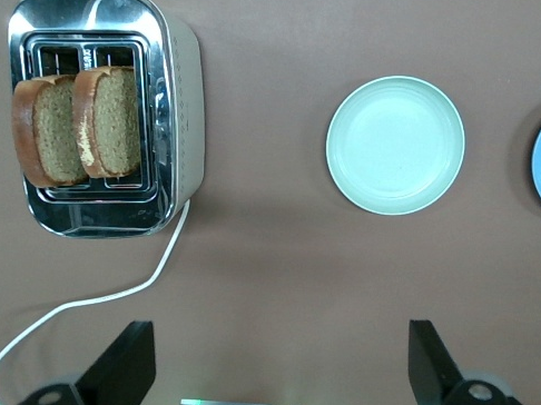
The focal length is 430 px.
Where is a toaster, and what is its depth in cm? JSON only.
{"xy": [78, 27], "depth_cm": 40.3}
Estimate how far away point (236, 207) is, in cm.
63.3
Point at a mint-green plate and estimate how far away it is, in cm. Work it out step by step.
Pixel: (394, 136)
Opposite edges: (326, 145), (464, 145)
Apparent size = 464 - 326 = 138 px
Real size ≈ 19.9 cm
Distance = focal length × real size / apparent size = 430 × 19.9 / 138 = 62.0 cm
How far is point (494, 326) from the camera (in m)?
0.694
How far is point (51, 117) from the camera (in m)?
0.397
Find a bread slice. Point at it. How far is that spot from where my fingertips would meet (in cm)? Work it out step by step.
Where the fingertips would meet: pixel (283, 329), depth ≈ 16.4 cm
Bread slice: pixel (43, 138), depth ≈ 38.7 cm
Forward = object depth - fingertip depth = 38.7 - 16.4 = 22.3 cm
Right of the fingertips ≈ -23.1 cm
Down from the fingertips ≈ -8.7 cm
Total distance = √(forward² + right² + down²) = √(22.3² + (-23.1)² + (-8.7)²) = 33.3 cm
